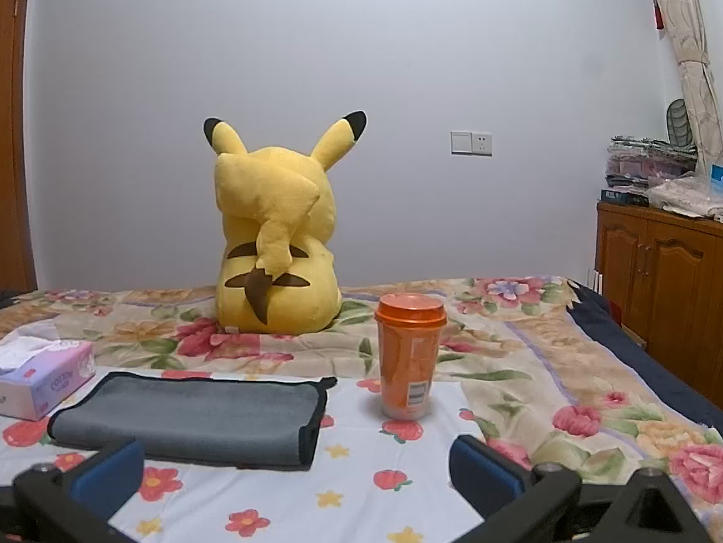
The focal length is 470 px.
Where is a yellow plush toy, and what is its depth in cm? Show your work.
Location: (277, 283)
Edges: (286, 148), (294, 334)
Span in pixels = sqrt((294 - 286)^2 + (334 - 148)^2) = 186 px
True span ≈ 35.5 cm
Depth = focal length * true span / span in pixels = 470 * 35.5 / 186 = 89.7 cm
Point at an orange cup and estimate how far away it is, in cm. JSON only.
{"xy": [409, 319], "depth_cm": 48.3}
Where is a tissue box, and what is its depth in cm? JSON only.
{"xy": [30, 390], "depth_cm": 49.9}
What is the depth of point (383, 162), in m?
1.706
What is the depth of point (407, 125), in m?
1.650
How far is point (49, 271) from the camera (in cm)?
198.2
